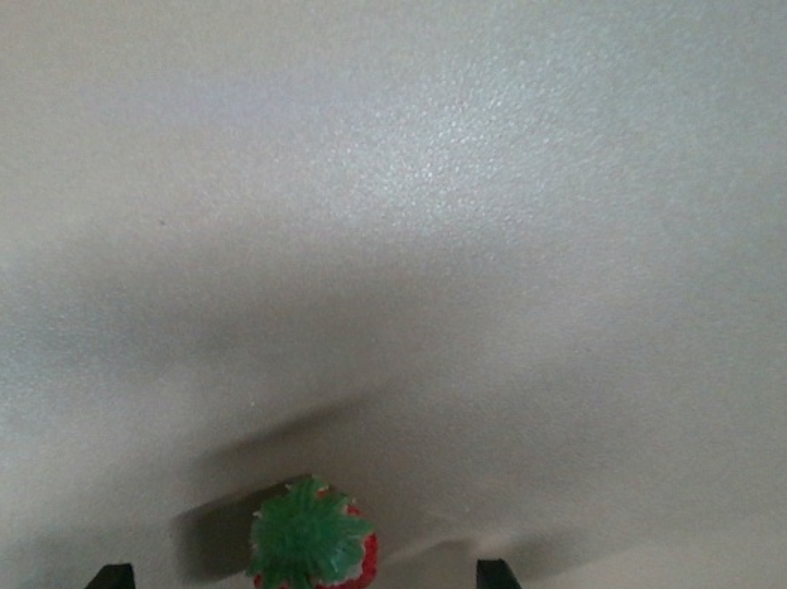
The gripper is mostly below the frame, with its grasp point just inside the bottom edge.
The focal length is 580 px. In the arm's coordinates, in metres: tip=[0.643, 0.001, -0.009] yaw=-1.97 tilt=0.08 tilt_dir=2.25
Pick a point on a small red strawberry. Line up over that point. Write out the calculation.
Small red strawberry: pixel (314, 540)
Where the gripper would land: (307, 573)
Offset right in the picture ≈ 0.005 m
Offset up in the picture ≈ 0.023 m
Picture right, in the arm's axes = (cos(yaw), sin(yaw)) = (cos(-1.97), sin(-1.97)) = (-0.389, -0.921)
Picture up, in the arm's axes = (-sin(yaw), cos(yaw)) = (0.921, -0.389)
Move = offset right · picture right + offset up · picture up = 0.005 · (-0.389, -0.921) + 0.023 · (0.921, -0.389) = (0.019, -0.014) m
Goal = tip + move = (0.643, 0.001) + (0.019, -0.014) = (0.662, -0.013) m
Length of the move = √(0.019² + (-0.014)²) = 0.024 m
Lined up to begin with (within 0.02 m)? 0.024 ≥ 0.02, so no
